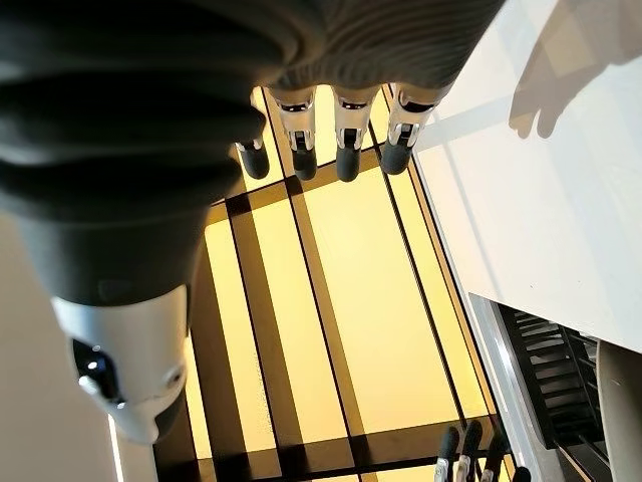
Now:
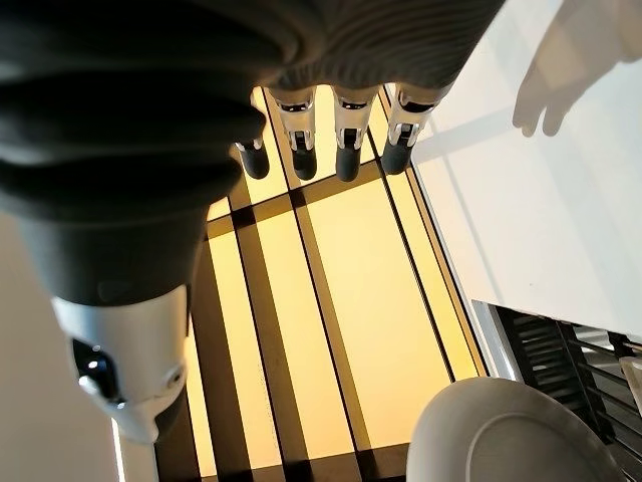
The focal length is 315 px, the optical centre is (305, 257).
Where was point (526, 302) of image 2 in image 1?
[526, 302]
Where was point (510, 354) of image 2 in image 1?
[509, 349]
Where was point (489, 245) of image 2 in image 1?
[490, 241]
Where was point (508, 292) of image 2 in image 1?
[508, 290]
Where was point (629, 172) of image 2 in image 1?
out of view
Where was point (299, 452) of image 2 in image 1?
[294, 437]
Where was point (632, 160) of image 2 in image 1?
out of view
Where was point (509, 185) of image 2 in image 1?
[515, 180]
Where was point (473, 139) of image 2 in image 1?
[478, 128]
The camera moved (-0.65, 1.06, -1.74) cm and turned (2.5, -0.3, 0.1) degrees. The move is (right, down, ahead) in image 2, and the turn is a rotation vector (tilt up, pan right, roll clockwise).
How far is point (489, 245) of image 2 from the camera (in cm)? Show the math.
Same point in image 1: (490, 241)
Lens distortion: small
Corrected for the turn = (490, 241) rotated by (-2.5, 0.3, -0.1) degrees = (492, 254)
Shift in y = 254 - 245 = 9 px, too small to triangulate
Depth: about 36.0 cm
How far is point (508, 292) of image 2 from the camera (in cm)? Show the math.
Same point in image 1: (508, 290)
Lens distortion: small
Corrected for the turn = (508, 290) rotated by (-2.5, 0.3, -0.1) degrees = (512, 304)
Shift in y = 304 - 292 = 12 px
Pixels from centre = 304 - 257 = 47 px
Depth = (focal length * move down - pixels from centre * move ahead) / shift = (315 * 1.06 - 47 * (-1.74)) / 12 = (333.9 - (-81.78)) / 12 = 415.68 / 12 = 34.6 cm
